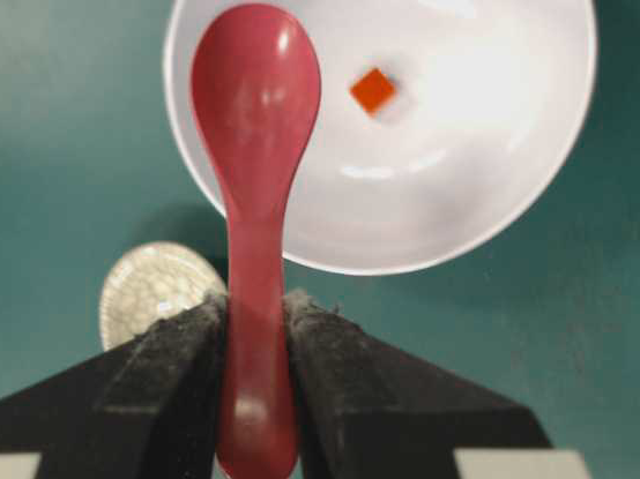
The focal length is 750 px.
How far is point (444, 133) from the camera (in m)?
0.316
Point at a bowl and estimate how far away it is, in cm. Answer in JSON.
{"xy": [501, 196], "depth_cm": 27.4}
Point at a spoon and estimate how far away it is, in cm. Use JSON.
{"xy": [253, 173], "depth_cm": 16.6}
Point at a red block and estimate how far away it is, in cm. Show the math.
Position in the image: (373, 88)
Opposite edges: (359, 104), (386, 77)
Apparent span = √((386 - 359)² + (104 - 77)²) = 38 px
Physical span ≈ 1.5 cm
Distance from the camera = focal length × physical span / apparent span = 750 × 1.5 / 38 = 29.6 cm
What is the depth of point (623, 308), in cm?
31.8
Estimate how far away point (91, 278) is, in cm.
37.0
